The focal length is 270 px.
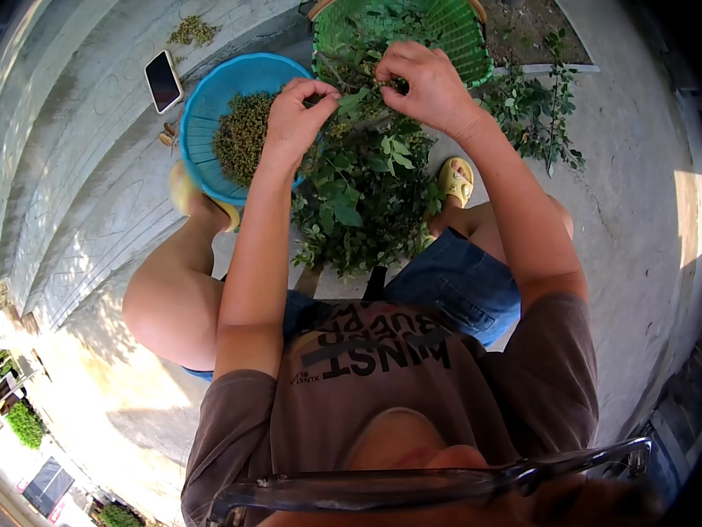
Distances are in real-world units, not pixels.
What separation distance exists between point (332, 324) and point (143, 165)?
786 millimetres

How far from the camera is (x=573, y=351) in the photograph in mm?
178

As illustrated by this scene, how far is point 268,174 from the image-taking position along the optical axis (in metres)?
0.27

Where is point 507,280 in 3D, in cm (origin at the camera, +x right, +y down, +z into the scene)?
(21.8, 2.0, 33.1)

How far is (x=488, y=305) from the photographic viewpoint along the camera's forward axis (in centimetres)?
36.4

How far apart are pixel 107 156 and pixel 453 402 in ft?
3.04

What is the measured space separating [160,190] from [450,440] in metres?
0.90

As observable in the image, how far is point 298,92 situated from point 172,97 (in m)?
0.41

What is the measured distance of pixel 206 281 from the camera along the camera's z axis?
0.36 metres

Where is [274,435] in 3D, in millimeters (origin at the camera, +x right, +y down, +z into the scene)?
(-63, 149, 193)

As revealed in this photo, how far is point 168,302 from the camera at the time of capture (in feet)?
0.88

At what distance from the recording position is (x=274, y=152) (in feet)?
0.85

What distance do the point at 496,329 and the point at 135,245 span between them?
3.397ft

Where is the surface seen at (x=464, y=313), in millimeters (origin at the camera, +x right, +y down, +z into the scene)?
(177, 75, 389)

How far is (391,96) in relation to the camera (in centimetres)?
26.4

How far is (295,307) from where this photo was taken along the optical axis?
48.0 cm

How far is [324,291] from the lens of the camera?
35.42 inches
